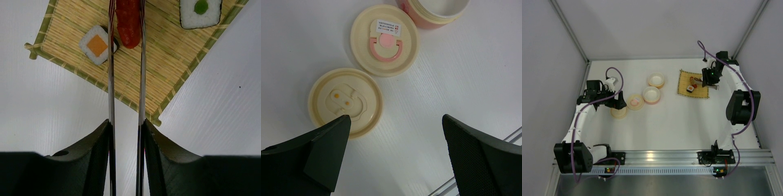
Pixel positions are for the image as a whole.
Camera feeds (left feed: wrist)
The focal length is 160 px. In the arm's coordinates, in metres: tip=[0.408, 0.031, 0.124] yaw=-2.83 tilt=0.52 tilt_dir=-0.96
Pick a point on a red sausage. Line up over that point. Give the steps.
Red sausage: pixel (129, 24)
Spot straight below the gripper: (137, 88)
Offset right in the picture ≈ -0.009 m
Offset up in the picture ≈ 0.086 m
Picture right, in the arm's axes = (cos(yaw), sin(yaw)) = (cos(-2.83), sin(-2.83)) = (-0.952, -0.307)
Picture up, in the arm's axes = (-sin(yaw), cos(yaw)) = (0.307, -0.952)
Move = offset right * picture right + offset up * picture up = -0.009 * (-0.952, -0.307) + 0.086 * (0.307, -0.952) = (0.035, -0.079) m
New position = tip + move = (0.408, 0.031) + (0.035, -0.079) = (0.443, -0.048) m
Length of the move = sqrt(0.035^2 + (-0.079)^2) = 0.086 m
Lined up before the move (within 0.02 m)? 0.086 >= 0.02, so no
